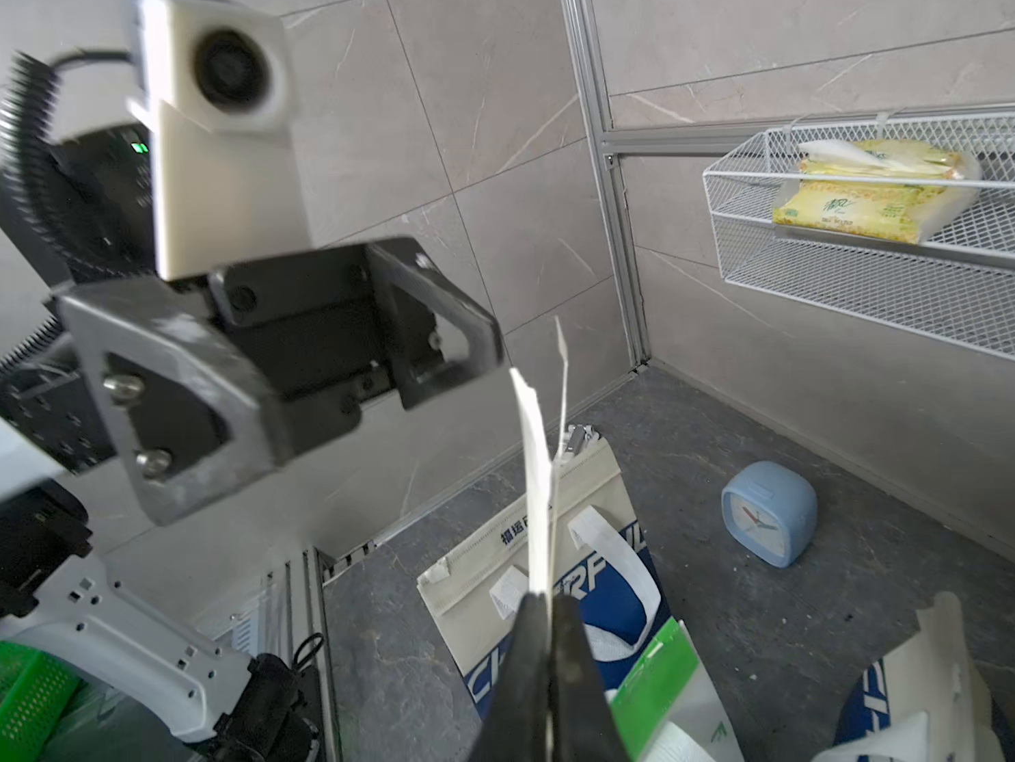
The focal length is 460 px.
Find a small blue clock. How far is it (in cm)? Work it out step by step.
Pixel: (767, 514)
Endpoints: (743, 545), (799, 474)
Span in pixels = sqrt((799 - 743)**2 + (545 - 474)**2) = 90 px
Real span ~ 11.3 cm
Distance from the camera = focal length * real span / span in pixels = 460 * 11.3 / 90 = 57.8 cm
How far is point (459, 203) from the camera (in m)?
0.74
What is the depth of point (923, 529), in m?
0.54
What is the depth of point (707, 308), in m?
0.80
